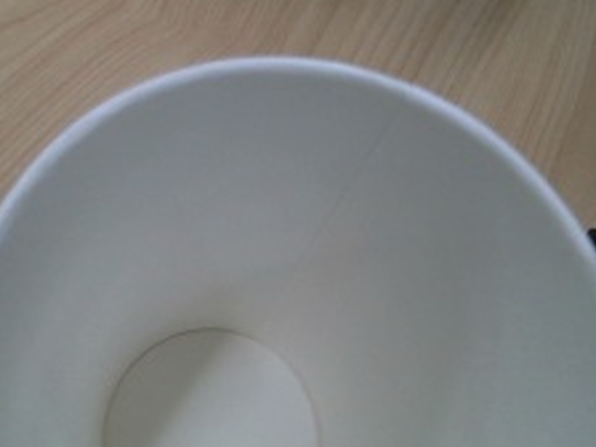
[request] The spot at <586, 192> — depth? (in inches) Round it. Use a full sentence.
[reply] The spot at <586, 192> sits 10 inches from the camera.
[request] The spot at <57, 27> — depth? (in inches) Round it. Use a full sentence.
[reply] The spot at <57, 27> sits 9 inches from the camera.
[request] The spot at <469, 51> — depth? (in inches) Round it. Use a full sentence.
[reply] The spot at <469, 51> sits 10 inches from the camera.
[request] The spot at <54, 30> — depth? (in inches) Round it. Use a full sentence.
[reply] The spot at <54, 30> sits 8 inches from the camera.
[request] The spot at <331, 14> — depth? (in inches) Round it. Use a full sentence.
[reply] The spot at <331, 14> sits 10 inches from the camera.
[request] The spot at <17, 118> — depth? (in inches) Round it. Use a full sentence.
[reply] The spot at <17, 118> sits 8 inches from the camera.
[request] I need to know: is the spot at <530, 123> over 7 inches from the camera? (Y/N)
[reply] Y
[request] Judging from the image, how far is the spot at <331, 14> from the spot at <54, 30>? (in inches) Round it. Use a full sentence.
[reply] Taking depth into account, the spot at <331, 14> and the spot at <54, 30> are 5 inches apart.
